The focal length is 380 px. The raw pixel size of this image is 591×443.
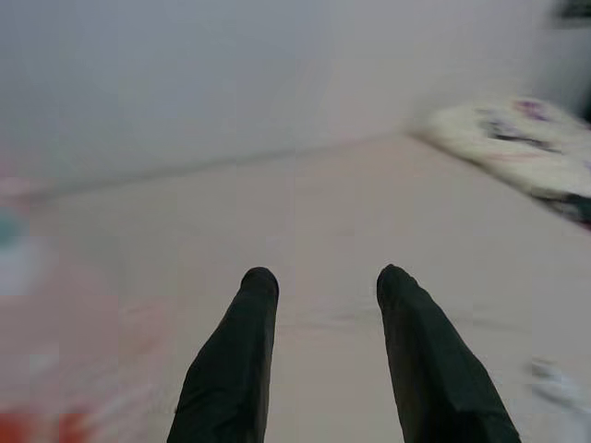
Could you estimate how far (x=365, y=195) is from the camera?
85.7cm

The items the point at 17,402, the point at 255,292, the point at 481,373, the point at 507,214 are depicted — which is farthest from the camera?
the point at 507,214

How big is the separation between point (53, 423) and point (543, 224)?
36.28 inches

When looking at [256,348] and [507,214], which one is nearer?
[256,348]

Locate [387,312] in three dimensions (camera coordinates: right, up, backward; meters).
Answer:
(0.022, -0.023, -0.098)

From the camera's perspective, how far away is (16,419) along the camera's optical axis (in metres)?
0.300

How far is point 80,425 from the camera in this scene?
1.195ft

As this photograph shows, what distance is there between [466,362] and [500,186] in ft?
3.219

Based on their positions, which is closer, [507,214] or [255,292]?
[255,292]

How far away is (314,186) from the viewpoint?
866 millimetres

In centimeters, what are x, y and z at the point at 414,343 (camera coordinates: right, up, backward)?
(2.2, -2.4, -7.6)

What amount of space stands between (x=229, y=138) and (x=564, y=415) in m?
0.768

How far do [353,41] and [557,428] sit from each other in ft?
2.630

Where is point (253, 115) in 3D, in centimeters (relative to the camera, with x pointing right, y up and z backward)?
(-11.1, 24.5, -87.1)

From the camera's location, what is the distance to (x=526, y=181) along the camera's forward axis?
937 mm

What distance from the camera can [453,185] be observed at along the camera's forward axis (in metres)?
0.916

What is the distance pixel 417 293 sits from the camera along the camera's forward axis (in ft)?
0.297

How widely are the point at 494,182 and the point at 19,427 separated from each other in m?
0.983

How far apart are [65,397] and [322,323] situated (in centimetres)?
34.9

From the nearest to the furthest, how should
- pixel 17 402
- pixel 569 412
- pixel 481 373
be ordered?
pixel 481 373, pixel 17 402, pixel 569 412

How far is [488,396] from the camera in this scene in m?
0.064

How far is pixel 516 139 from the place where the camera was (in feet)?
3.582
